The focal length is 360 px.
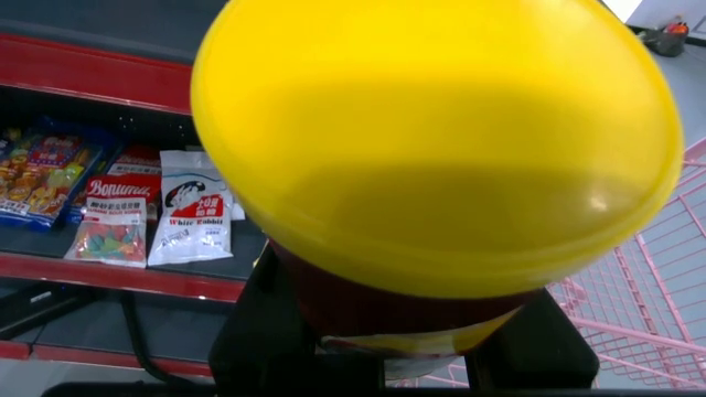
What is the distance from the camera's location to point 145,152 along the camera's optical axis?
72.9cm

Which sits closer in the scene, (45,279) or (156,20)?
(156,20)

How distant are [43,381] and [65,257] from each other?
0.569 metres

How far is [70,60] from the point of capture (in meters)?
0.286

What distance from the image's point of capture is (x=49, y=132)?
70.1 cm

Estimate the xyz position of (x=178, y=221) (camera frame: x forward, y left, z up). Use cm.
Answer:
(62.9, 29.7, -4.0)

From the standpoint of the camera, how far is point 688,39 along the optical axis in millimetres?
3030

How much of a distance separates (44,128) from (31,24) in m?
0.539

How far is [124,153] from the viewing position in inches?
28.62

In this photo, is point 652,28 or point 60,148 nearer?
point 60,148

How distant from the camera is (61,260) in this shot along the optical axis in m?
0.595

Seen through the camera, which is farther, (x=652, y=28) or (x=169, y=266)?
(x=652, y=28)

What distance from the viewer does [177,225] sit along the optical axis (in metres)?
0.626

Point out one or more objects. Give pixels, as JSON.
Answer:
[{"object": "wide lid", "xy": [441, 131]}]

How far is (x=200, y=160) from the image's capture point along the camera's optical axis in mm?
687

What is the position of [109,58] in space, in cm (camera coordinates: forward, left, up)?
(28.5, 18.9, 11.1)

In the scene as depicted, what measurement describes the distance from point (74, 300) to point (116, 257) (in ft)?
1.482

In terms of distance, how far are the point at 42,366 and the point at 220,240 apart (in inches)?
28.40
